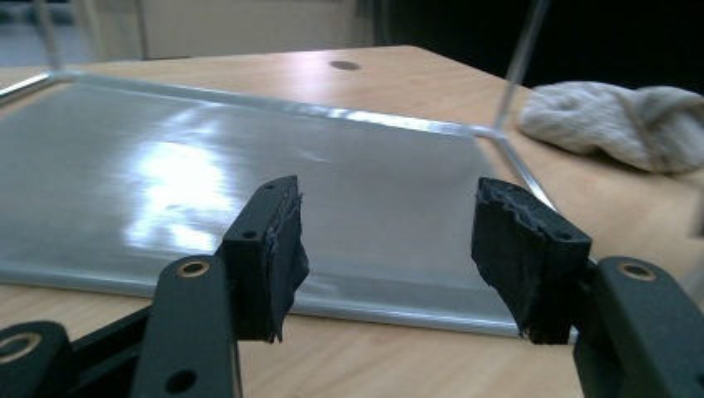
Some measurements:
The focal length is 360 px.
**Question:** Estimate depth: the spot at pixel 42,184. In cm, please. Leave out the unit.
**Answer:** 23.9

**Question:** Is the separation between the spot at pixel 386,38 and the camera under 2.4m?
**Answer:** yes

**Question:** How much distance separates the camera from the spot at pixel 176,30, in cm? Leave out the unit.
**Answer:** 144.3

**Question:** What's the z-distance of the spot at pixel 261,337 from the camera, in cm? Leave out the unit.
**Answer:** 7.8

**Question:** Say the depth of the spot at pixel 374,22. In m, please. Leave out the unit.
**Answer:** 1.611

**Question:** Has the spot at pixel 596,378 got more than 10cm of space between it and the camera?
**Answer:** no

